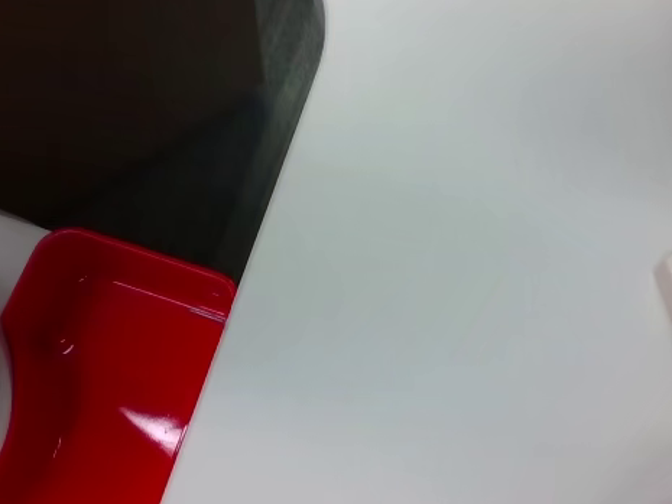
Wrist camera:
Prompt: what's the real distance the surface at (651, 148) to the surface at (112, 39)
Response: Approximately 61.4cm.

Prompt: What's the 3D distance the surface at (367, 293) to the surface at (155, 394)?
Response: Approximately 46.6cm.

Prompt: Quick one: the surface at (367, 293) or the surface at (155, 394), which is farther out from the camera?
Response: The surface at (155, 394).

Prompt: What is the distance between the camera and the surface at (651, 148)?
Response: Approximately 24.2cm.

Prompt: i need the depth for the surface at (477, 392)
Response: Approximately 21.8cm.

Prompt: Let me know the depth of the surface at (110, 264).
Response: Approximately 70.0cm.

